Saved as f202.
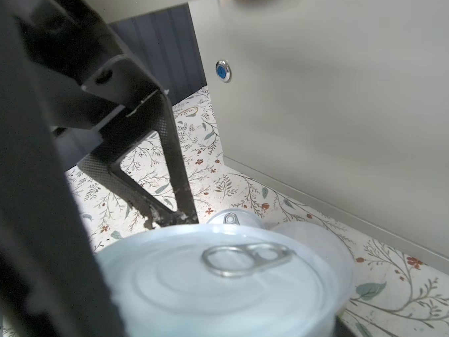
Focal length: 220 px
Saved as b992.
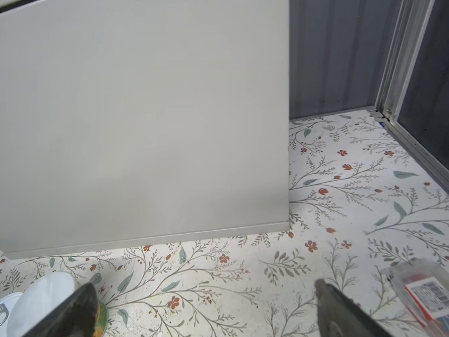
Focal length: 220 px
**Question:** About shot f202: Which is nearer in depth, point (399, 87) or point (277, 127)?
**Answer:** point (399, 87)

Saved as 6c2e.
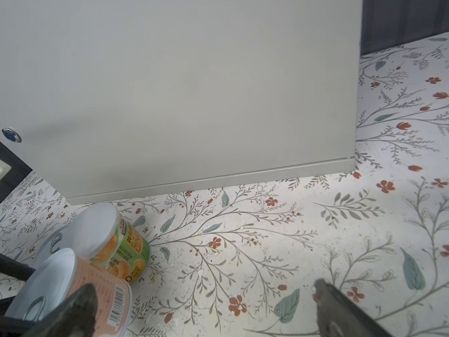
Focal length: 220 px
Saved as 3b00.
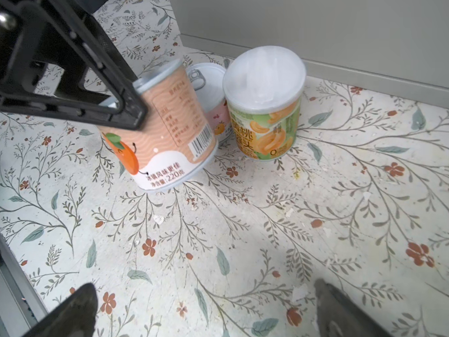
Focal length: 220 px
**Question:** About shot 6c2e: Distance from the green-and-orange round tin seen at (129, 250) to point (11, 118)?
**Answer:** 26.6cm

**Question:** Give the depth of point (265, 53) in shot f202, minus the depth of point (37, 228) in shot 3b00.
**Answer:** -3.7cm

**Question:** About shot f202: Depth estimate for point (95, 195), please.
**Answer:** 44.7cm

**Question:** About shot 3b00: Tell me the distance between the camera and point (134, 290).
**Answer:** 22.4cm

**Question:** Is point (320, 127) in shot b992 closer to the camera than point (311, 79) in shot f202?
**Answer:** no

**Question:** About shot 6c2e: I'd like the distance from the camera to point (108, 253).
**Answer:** 24.7cm

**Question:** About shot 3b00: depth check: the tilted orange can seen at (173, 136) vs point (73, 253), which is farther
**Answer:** point (73, 253)

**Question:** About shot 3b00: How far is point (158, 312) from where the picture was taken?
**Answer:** 21.1cm

